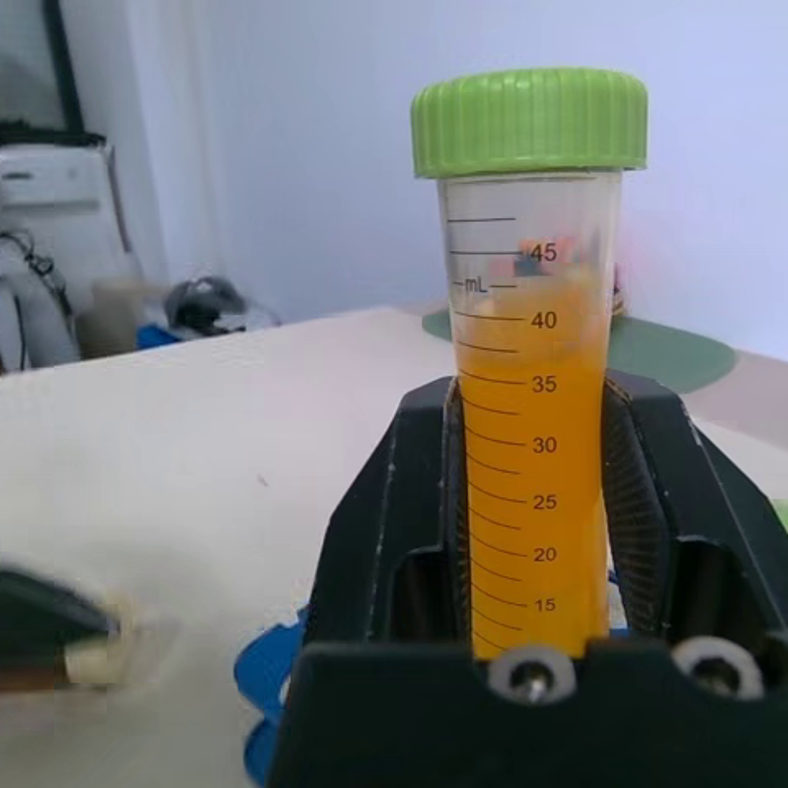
- Camera-to-green cap seen at (531, 119) range (centimetres)?
- 7.7 cm from the camera.
- In the real world, how wide is the green cap seen at (531, 119) (centimetres)?
- 1.1 cm
- What is the maximum extent of the green cap seen at (531, 119) (centimetres)?
- Roughly 3.0 cm.
